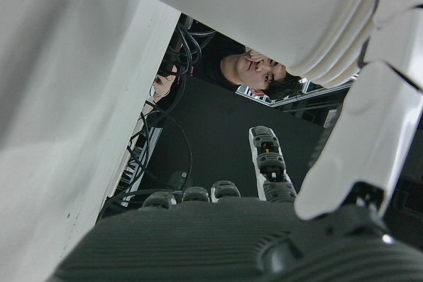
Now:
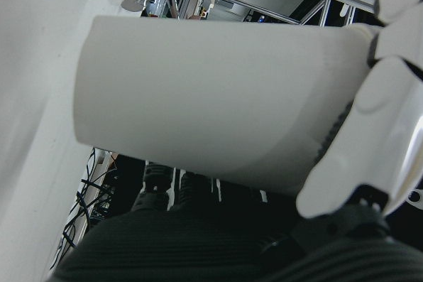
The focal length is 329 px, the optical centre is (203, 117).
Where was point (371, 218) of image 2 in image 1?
on the gripper
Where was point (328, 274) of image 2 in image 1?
on the gripper
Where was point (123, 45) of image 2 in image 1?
out of view
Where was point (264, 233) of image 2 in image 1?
on the gripper
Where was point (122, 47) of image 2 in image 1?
out of view
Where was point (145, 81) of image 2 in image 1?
out of view
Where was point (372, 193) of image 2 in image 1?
on the gripper
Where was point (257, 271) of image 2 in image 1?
on the gripper
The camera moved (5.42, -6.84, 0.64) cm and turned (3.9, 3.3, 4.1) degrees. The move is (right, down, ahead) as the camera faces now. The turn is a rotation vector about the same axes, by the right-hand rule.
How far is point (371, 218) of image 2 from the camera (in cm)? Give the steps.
In image 1: it moves with the camera, so can't triangulate
Depth ≈ 6.9 cm
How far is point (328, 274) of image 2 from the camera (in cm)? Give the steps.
In image 1: it moves with the camera, so can't triangulate
Depth ≈ 6.5 cm
